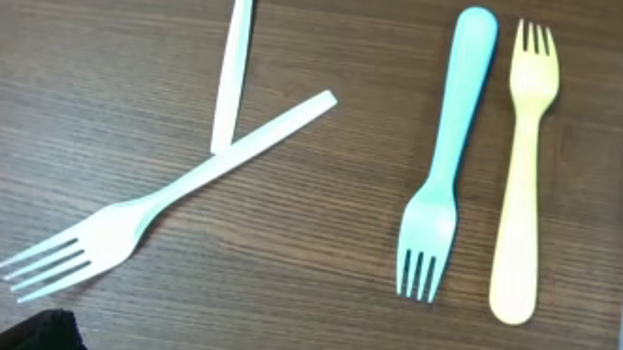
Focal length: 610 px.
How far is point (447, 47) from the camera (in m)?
0.330
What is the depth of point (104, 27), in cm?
31.9
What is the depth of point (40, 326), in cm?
8.5
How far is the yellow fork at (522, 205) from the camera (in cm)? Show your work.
Real size ≈ 15.8 cm
Edges: (511, 324), (539, 26)
Size in the image = √((539 − 511)² + (324 − 26)²) = 299 px
Distance from the camera = focal length × real size ÷ size in the image = 610 × 15.8 ÷ 299 = 32.2 cm
